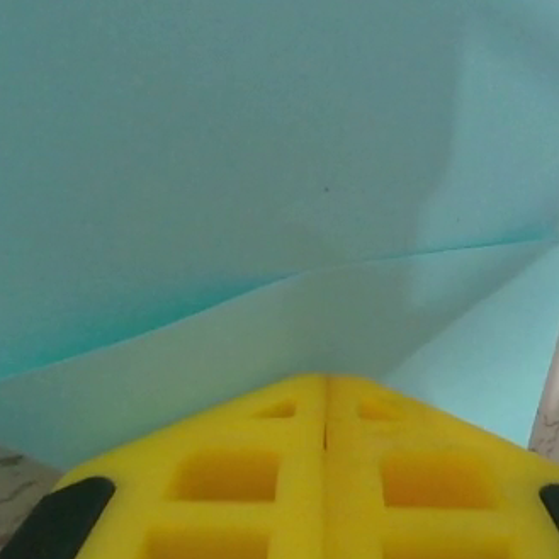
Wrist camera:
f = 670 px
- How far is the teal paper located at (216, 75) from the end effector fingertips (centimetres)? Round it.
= 5
